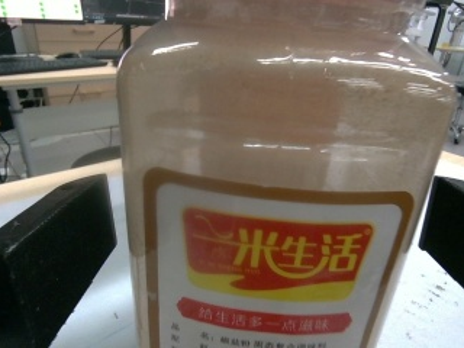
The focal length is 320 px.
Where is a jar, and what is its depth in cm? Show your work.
Position in the image: (276, 180)
Opposite edges: (123, 174), (432, 174)
Span in the image = 432 − 123 = 309 px
Physical span ≈ 5.3 cm
Distance from the camera = focal length × physical span ÷ span in the image = 320 × 5.3 ÷ 309 = 5.5 cm
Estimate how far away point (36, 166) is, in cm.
164.1
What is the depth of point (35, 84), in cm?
102.3
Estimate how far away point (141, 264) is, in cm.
6.2
